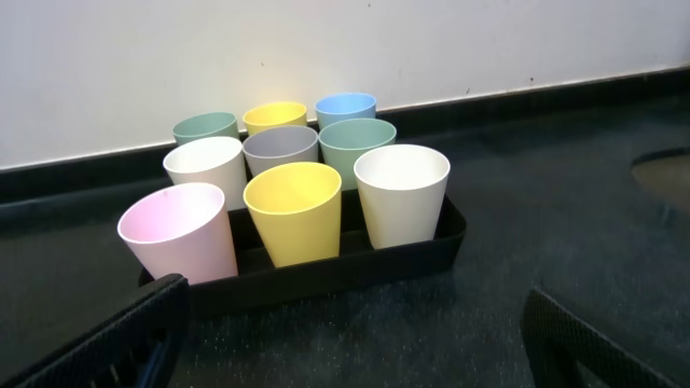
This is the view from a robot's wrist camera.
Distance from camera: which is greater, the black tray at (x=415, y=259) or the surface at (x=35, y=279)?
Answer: the surface at (x=35, y=279)
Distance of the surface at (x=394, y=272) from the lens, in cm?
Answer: 29.4 centimetres
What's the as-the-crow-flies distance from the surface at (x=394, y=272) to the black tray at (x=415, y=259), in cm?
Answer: 2.1 centimetres
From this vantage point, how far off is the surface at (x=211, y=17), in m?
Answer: 0.437 metres
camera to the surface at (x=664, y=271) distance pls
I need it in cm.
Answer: 28.5 centimetres
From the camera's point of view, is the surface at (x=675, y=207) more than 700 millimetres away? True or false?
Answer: false
